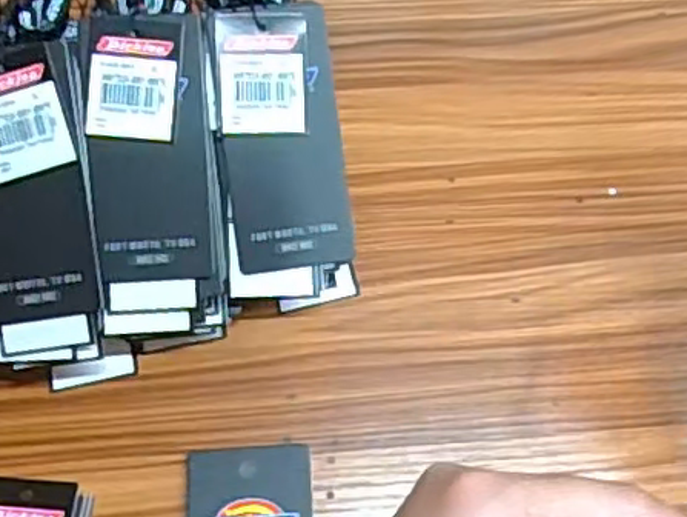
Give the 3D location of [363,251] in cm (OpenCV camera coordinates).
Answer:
(0.9, -0.3, 40.1)

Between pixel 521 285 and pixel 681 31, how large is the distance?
0.570 feet

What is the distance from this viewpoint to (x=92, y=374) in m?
0.380

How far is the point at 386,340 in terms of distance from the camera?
0.383 meters

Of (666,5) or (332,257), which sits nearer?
(332,257)

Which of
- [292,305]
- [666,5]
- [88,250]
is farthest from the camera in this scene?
[666,5]

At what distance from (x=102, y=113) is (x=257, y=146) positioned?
0.209 feet

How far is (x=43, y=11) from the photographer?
0.440 m

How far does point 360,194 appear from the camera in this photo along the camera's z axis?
41.3 centimetres

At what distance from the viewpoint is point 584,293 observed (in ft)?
1.281

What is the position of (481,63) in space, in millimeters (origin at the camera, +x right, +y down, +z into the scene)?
(70, -99, 441)

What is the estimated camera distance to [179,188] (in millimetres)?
359

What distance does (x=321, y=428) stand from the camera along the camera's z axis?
370 millimetres

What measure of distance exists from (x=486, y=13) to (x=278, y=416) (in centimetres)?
23.3

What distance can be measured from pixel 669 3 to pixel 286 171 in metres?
0.239

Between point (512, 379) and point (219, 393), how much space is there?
0.126 metres

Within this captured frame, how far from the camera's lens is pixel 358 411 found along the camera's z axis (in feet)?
1.217

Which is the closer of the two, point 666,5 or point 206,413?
point 206,413

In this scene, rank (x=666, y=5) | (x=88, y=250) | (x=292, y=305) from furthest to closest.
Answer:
(x=666, y=5), (x=292, y=305), (x=88, y=250)

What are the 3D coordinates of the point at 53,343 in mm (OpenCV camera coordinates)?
(-117, 34, 355)

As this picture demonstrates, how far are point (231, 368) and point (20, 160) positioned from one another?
0.122 metres

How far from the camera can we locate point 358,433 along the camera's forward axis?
36.8 cm

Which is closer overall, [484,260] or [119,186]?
[119,186]
